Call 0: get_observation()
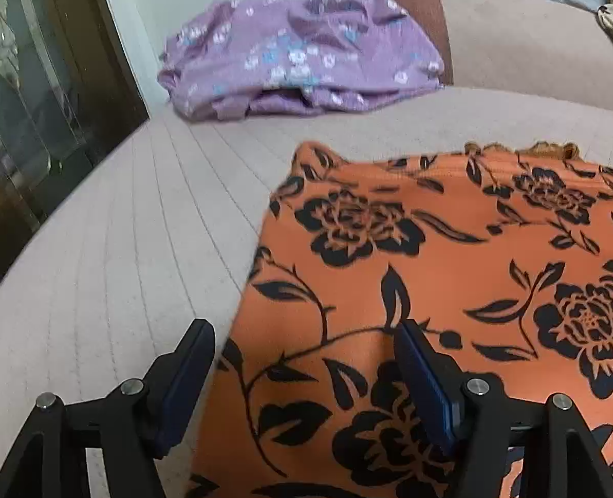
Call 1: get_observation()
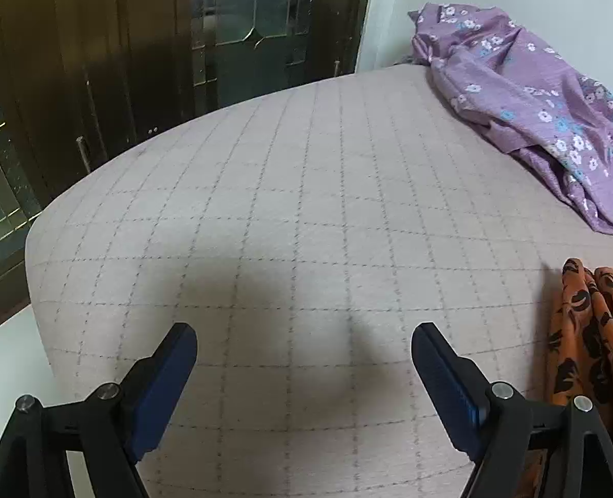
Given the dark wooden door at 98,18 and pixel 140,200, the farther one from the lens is the dark wooden door at 98,18.
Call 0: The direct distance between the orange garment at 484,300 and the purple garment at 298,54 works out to 41.2 cm.
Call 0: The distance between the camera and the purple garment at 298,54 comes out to 39.7 cm.
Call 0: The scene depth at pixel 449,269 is 16.4 cm.
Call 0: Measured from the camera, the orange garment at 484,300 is 14.8 cm away.
